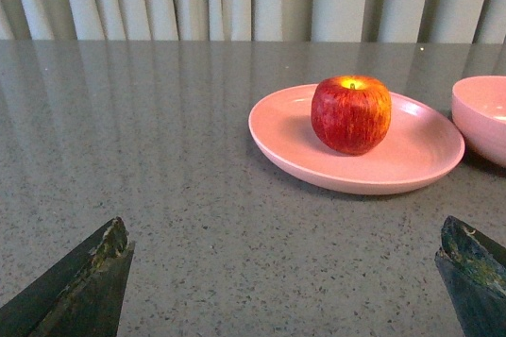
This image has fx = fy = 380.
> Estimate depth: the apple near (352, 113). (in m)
Approx. 0.312 meters
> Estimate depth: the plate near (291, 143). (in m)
Approx. 0.368 meters
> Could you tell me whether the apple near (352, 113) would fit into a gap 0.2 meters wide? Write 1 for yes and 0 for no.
1
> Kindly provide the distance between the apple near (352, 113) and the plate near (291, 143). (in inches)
Approx. 2.9 inches
